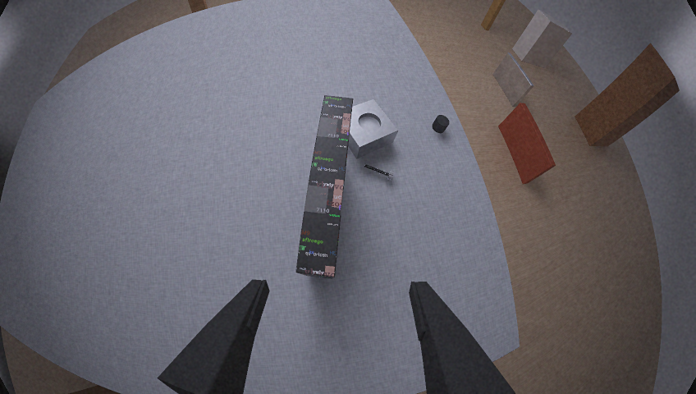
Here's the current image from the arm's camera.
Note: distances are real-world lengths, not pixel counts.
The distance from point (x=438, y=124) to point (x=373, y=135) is 12.3 cm.
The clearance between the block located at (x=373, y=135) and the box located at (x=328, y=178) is 1.7 cm.
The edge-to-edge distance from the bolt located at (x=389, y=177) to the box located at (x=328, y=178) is 2.9 cm.
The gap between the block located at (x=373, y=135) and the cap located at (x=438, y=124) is 8.3 cm.
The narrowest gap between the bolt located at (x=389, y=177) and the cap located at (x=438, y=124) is 11.9 cm.
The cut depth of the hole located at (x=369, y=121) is 0.8 cm.
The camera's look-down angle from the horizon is 70°.
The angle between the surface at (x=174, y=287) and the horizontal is 0°.
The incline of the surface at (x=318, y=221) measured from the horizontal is 0°.
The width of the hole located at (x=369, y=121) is 3.3 cm.
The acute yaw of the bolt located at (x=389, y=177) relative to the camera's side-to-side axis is 21°.
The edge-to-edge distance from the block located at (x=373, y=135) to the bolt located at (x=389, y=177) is 1.5 cm.
